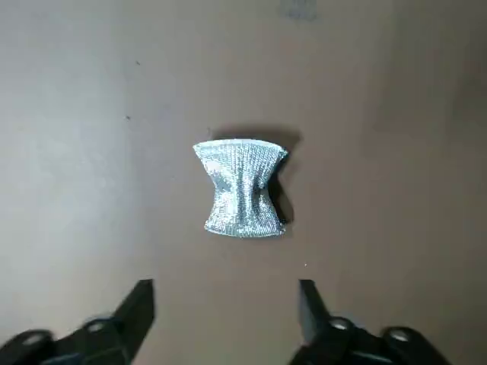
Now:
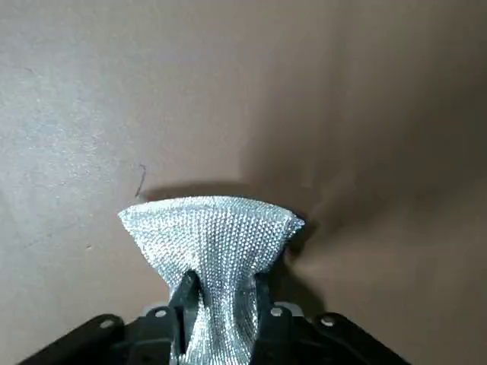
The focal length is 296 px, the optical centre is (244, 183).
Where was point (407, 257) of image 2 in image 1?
[343, 178]
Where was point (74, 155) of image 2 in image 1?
[176, 123]
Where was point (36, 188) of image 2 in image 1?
[153, 141]
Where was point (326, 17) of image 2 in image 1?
[292, 60]
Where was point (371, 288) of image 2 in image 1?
[327, 199]
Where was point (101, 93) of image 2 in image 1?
[194, 92]
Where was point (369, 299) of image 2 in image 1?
[326, 207]
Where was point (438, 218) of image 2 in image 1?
[355, 154]
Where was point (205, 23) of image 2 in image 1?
[242, 63]
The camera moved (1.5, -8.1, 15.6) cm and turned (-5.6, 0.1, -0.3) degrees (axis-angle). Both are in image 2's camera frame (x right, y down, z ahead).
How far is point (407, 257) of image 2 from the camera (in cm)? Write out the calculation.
Match in image 1: (343, 178)
Lens distortion: small
Without the rotation = (343, 178) rotated by (5.6, -0.1, 0.3) degrees = (343, 149)
Parallax in y = 149 - 257 = -108 px
Pixels from centre = 149 - 183 = -34 px
Depth = (focal length * move down - pixels from centre * move ahead) / parallax = (296 * (-8.1) - (-34) * 15.6) / (-108) = (-2397.6 - (-530.4)) / (-108) = -1867.2 / (-108) = 17.3 cm
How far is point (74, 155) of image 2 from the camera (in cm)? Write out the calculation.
Match in image 1: (176, 123)
Lens distortion: small
Without the rotation = (176, 123) rotated by (5.6, -0.1, 0.3) degrees = (174, 92)
Parallax in x = 174 - 74 = 100 px
Pixels from centre = 174 - 244 = -70 px
Depth = (focal length * move right - pixels from centre * move ahead) / parallax = (296 * 1.5 - (-70) * 15.6) / 100 = (444 - (-1092)) / 100 = 1536 / 100 = 15.4 cm
